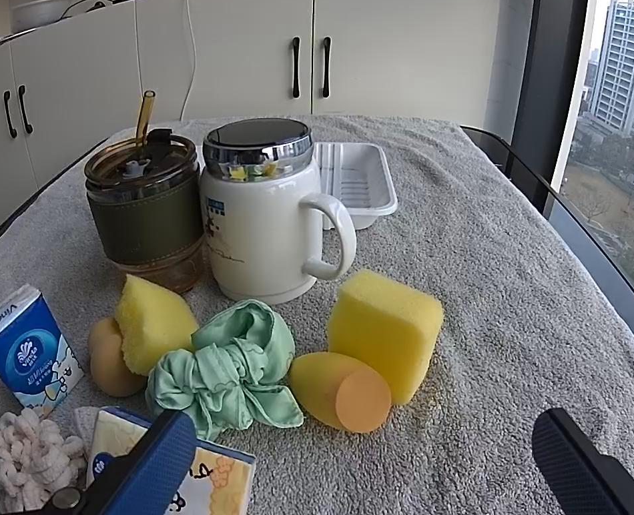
Point (205, 91) to point (136, 110), how far? (Unit: cm) Number only.
17.3
How far is point (503, 127) from where the picture was taken? (Unit: cm) Number only.
82.7
Which is further into the scene, point (78, 143) or point (556, 195)?
point (78, 143)
Let me know the depth of point (253, 213). (Unit: cm) Number only.
26.0
Compared with point (205, 91), is point (337, 473) farther from the camera? (Y/N)
N
How far from point (253, 213) is point (503, 127)? (Unit: cm) Number only.
77.7
